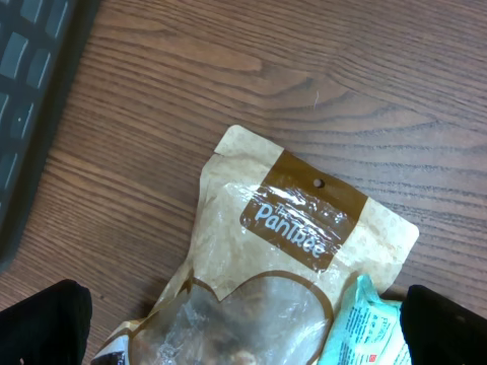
To align with the gripper, the teal packet near <366, 341> must be shifted in the image frame to the left.
If the brown Panitee snack pouch near <292, 233> were picked up and set down at the teal packet near <366, 341>, it would have traveled across the image to the right.
best vertical move in the frame to get away from the teal packet near <366, 341>: up
